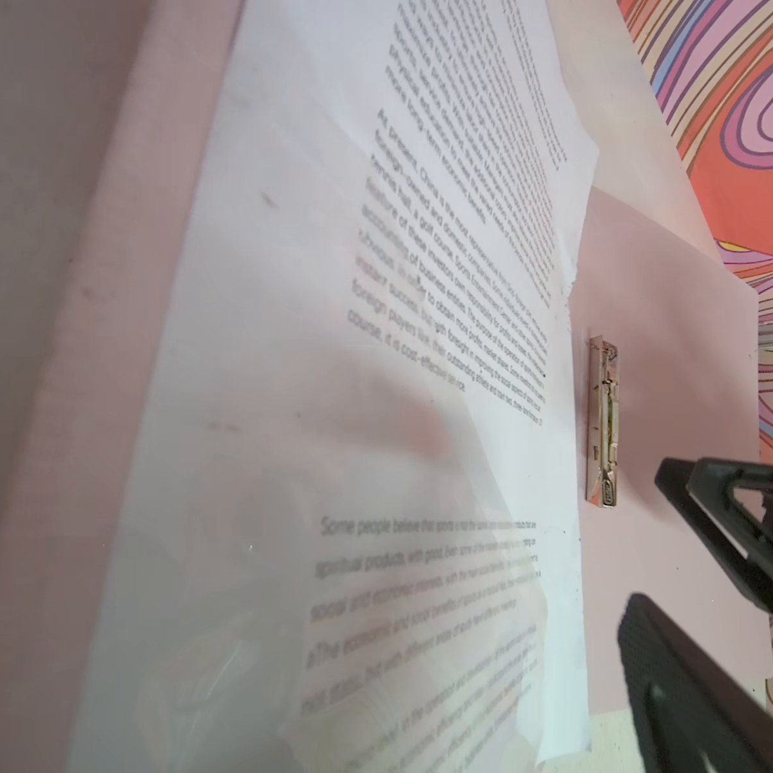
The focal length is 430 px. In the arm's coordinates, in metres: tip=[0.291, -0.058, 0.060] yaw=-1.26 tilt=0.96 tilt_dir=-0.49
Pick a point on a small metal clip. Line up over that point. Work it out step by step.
Small metal clip: at (604, 355)
Spot straight below the gripper: (306, 584)
Offset right in the image ≈ 0.196 m
Offset up in the image ≈ 0.089 m
Image right, in the arm's axes = (cos(yaw), sin(yaw)) = (cos(-1.26), sin(-1.26)) = (0.306, -0.952)
Image up, in the arm's axes = (-sin(yaw), cos(yaw)) = (0.952, 0.306)
Move = offset right × image right + offset up × image up = 0.196 × (0.306, -0.952) + 0.089 × (0.952, 0.306) = (0.145, -0.159) m
Target = tip + move = (0.291, -0.058) + (0.145, -0.159) = (0.436, -0.217) m
Distance to move = √(0.145² + (-0.159)²) = 0.215 m
Lined up to begin with (within 0.02 m)? 0.215 ≥ 0.02, so no
